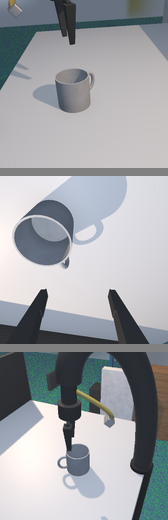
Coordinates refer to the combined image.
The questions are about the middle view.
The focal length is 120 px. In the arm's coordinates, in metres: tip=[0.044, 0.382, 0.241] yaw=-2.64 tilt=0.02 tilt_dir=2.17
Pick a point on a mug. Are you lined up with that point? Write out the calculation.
Mug: pixel (45, 234)
Where the gripper would land: (78, 229)
Offset right in the picture ≈ -0.073 m
Offset up in the picture ≈ -0.011 m
Picture right, in the arm's axes = (cos(yaw), sin(yaw)) = (cos(-2.64), sin(-2.64)) = (-0.877, -0.481)
Picture up, in the arm's axes = (-sin(yaw), cos(yaw)) = (0.481, -0.877)
Move = offset right × picture right + offset up × picture up = -0.073 × (-0.877, -0.481) + (-0.011) × (0.481, -0.877) = (0.059, 0.045) m
Goal = tip + move = (0.044, 0.382) + (0.059, 0.045) = (0.103, 0.427) m
Length of the move = √(0.059² + 0.045²) = 0.074 m
Lined up (within 0.02 m)? 0.074 ≥ 0.02, so no
